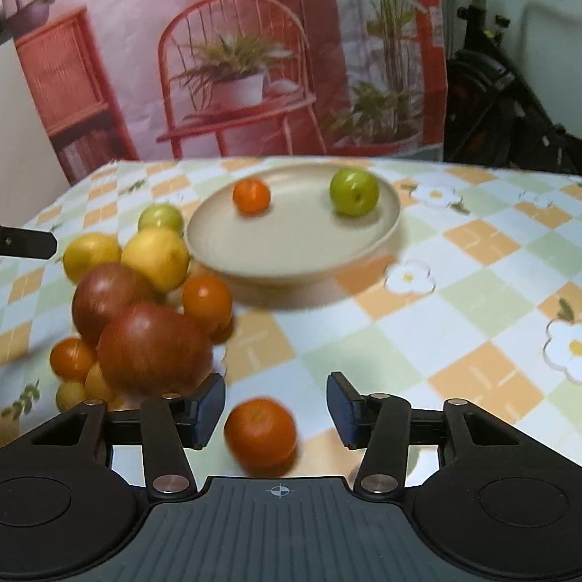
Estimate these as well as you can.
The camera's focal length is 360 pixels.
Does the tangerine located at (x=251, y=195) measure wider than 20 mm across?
Yes.
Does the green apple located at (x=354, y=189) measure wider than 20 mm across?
Yes.
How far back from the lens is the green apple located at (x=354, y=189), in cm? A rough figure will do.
30
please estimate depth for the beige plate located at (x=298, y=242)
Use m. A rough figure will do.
0.31
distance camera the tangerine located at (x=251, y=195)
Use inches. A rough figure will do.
14
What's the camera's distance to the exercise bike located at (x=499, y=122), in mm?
918
